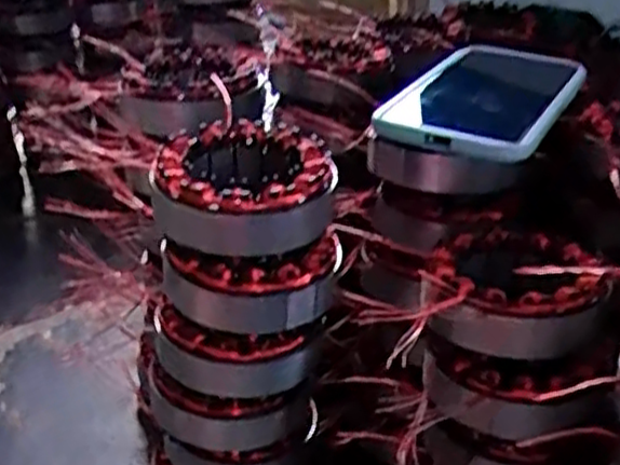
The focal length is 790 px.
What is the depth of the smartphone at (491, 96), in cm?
45.8
